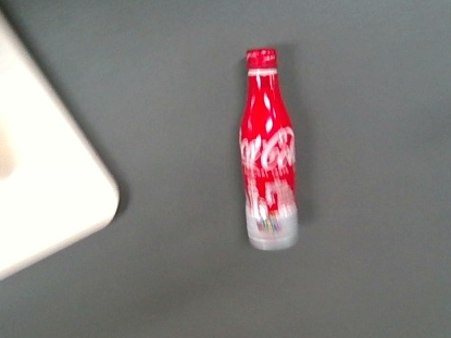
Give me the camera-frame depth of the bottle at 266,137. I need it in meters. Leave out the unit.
0.373
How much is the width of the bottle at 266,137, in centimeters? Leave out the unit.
4.9
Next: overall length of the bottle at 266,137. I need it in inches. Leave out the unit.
7.4
